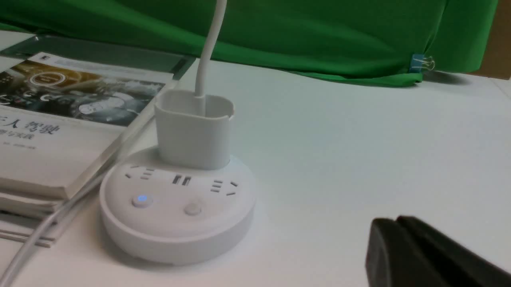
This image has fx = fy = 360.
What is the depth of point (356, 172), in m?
0.402
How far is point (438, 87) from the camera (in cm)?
63.7
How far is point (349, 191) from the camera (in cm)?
37.4
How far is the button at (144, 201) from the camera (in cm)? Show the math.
Actual size: about 1.5 cm
Endpoints: (132, 201), (152, 201)
Size in pixels = 152 - 132 = 20 px
Depth = focal length * actual size / size in pixels = 360 * 1.5 / 20 = 27.0 cm
